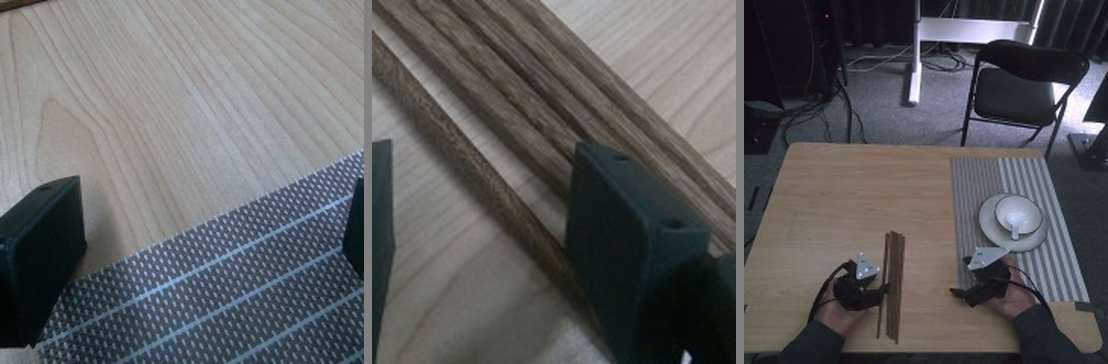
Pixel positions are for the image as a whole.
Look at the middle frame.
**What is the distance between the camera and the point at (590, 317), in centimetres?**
11.0 cm from the camera.

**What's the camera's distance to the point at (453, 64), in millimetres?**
Looks like 119 mm.

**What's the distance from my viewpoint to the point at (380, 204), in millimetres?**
Close to 78 mm.

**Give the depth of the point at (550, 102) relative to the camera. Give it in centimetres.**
It's 12.3 cm away.

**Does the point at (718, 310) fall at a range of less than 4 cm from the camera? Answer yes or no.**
no

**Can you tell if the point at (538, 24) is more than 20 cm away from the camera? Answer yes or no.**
no

